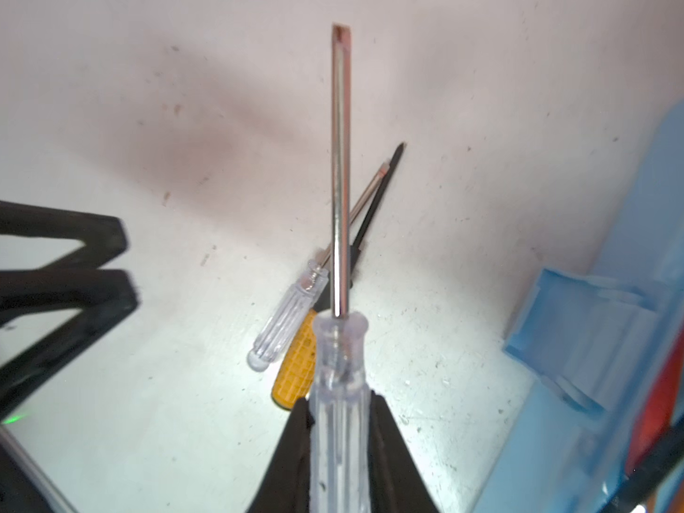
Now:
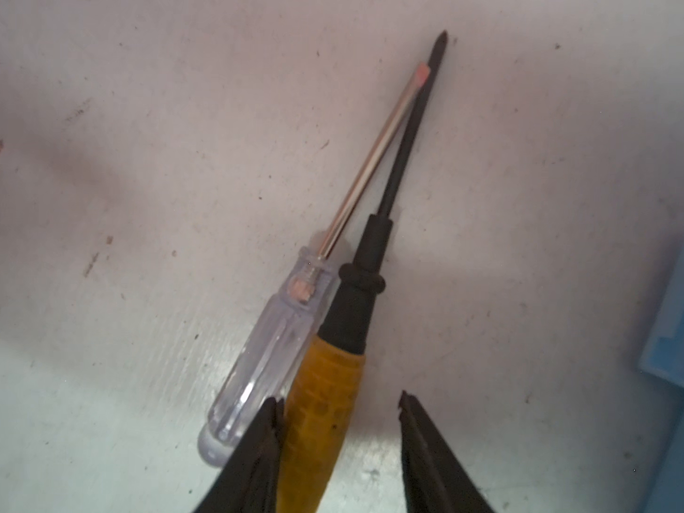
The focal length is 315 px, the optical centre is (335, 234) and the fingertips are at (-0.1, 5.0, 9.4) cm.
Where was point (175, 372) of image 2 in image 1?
[240, 321]
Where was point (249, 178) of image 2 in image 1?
[286, 219]
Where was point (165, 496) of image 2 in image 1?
[230, 389]
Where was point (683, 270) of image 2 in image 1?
[531, 293]
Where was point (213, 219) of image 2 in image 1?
[266, 240]
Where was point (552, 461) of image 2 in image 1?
[450, 407]
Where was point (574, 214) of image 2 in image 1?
[474, 252]
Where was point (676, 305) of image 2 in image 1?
[524, 314]
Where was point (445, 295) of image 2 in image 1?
[390, 295]
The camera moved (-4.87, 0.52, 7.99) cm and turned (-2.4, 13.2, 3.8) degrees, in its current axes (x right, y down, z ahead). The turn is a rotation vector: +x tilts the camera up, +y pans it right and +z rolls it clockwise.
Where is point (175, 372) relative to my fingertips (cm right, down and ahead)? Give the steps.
In image 1: (240, 321)
Lens distortion: small
Without the rotation = (240, 321) rotated by (2.4, -13.2, -3.8) degrees = (161, 324)
Shift in y = 324 - 372 = -48 px
Pixels from centre = 324 - 234 = 90 px
Depth = (focal length · move down - pixels from centre · move ahead) / shift = (315 · 0.52 - 90 · 7.99) / (-48) = (163.8 - 719.1) / (-48) = -555.3 / (-48) = 11.6 cm
Right of the camera ≈ -5.9 cm
Down from the camera ≈ 4.8 cm
From the fingertips = (right, down, depth) - fingertips = (-5.9, 4.8, 11.6) - (-0.1, 5.0, 9.4) = (-5.8, -0.2, 2.2) cm
If I closed now, would that point be between the fingertips? no
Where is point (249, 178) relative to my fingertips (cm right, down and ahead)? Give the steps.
In image 1: (286, 219)
Lens distortion: small
Without the rotation = (286, 219) rotated by (2.4, -13.2, -3.8) degrees = (206, 210)
Shift in x = 206 - 249 = -43 px
Pixels from centre = 206 - 335 = -129 px
Depth = (focal length · move right - pixels from centre · move ahead) / shift = (315 · (-4.87) - (-129) · 7.99) / (-43) = (-1534.05 - (-1030.71)) / (-43) = -503.34 / (-43) = 11.7 cm
Right of the camera ≈ -3.2 cm
Down from the camera ≈ -1.9 cm
From the fingertips = (right, down, depth) - fingertips = (-3.2, -1.9, 11.7) - (-0.1, 5.0, 9.4) = (-3.1, -6.9, 2.3) cm
If I closed now, would that point be between the fingertips? no
